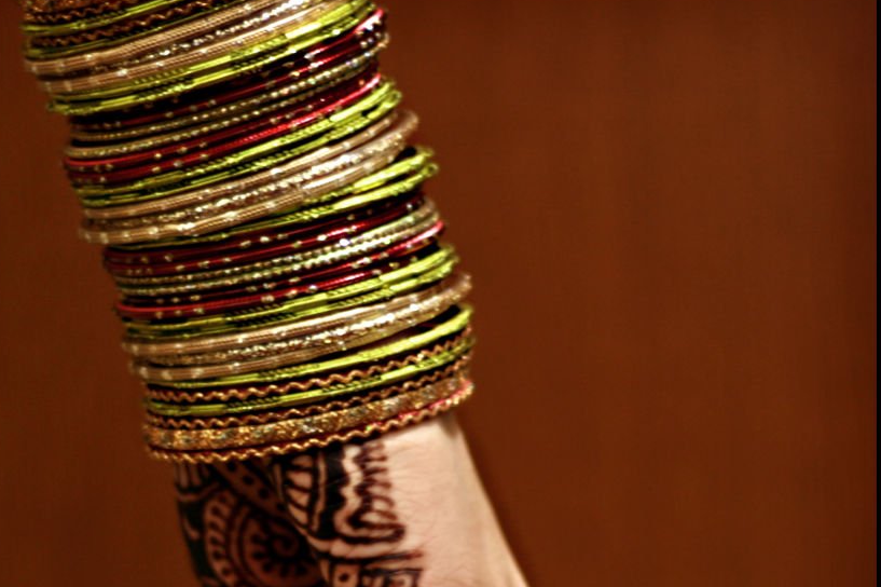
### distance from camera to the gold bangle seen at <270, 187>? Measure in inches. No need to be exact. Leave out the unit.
20

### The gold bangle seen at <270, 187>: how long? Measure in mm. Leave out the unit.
67

